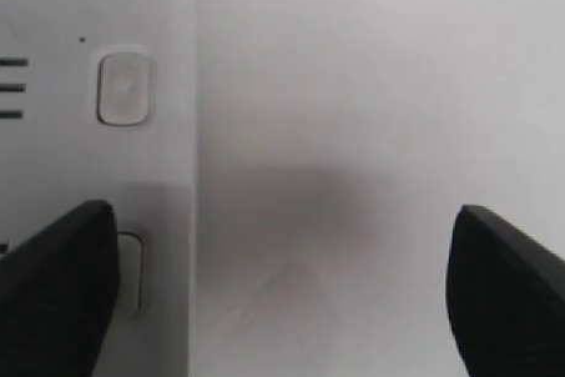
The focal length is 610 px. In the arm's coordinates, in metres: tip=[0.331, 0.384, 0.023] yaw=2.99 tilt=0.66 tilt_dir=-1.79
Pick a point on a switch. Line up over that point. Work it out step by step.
Switch: at (131, 272)
Going straight down, the gripper lands at: (271, 282)
Error right in the picture ≈ -0.031 m
Error up in the picture ≈ 0.001 m
Picture right, in the arm's axes = (cos(yaw), sin(yaw)) = (cos(2.99), sin(2.99)) = (-0.989, 0.151)
Picture up, in the arm's axes = (-sin(yaw), cos(yaw)) = (-0.151, -0.989)
Move = error right × picture right + error up × picture up = -0.031 × (-0.989, 0.151) + 0.001 × (-0.151, -0.989) = (0.031, -0.006) m
Goal = tip + move = (0.331, 0.384) + (0.031, -0.006) = (0.362, 0.378) m
Distance to move = √(0.031² + (-0.006)²) = 0.032 m
Lined up before moving (within 0.02 m)? 0.032 ≥ 0.02, so no
